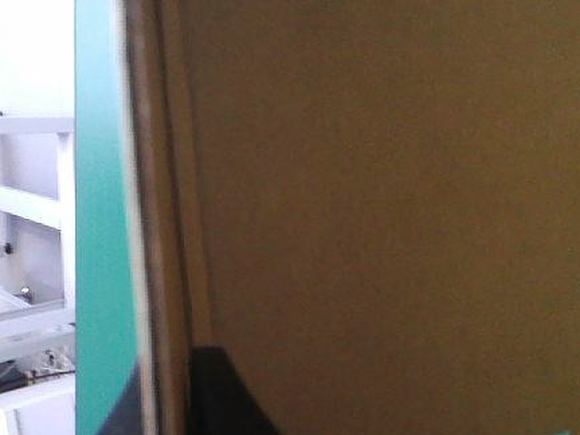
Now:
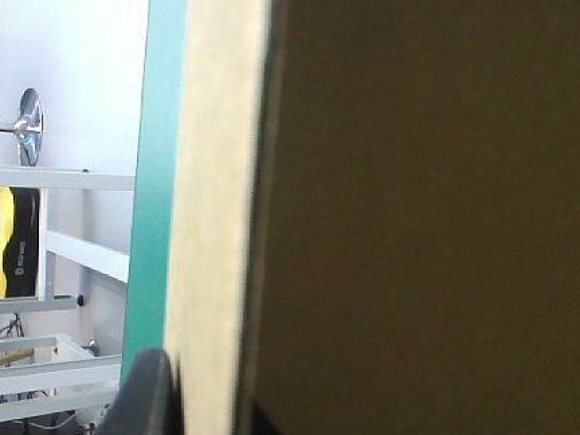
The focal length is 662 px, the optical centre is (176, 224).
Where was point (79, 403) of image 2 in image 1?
[19, 352]
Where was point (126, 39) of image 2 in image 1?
out of view
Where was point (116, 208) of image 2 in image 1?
[37, 151]
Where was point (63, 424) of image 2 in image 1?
[5, 374]
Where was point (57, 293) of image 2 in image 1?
out of view
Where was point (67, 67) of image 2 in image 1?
out of view
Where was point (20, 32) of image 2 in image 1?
out of view
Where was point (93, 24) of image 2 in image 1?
out of view
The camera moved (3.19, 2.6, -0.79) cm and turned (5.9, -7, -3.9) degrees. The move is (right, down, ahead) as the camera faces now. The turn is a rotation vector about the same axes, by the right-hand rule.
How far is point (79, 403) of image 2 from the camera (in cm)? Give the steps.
Same point in image 1: (19, 352)
Lens distortion: small
With the camera's turn undone = (19, 352) rotated by (-5.9, 7, 3.9) degrees = (89, 412)
Shift in x = 89 − 79 = 10 px
Pixels from centre = 89 − 176 = -87 px
Depth = (focal length × move right − pixels from centre × move ahead) ÷ shift = (662 × 3.19 − (-87) × (-0.79)) ÷ 10 = (2111.78 − 68.73) ÷ 10 = 2043.05 ÷ 10 = 204.3 cm
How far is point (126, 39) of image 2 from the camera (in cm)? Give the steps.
Same point in image 1: out of view, so can't triangulate
Estimated depth ≈ 254.3 cm
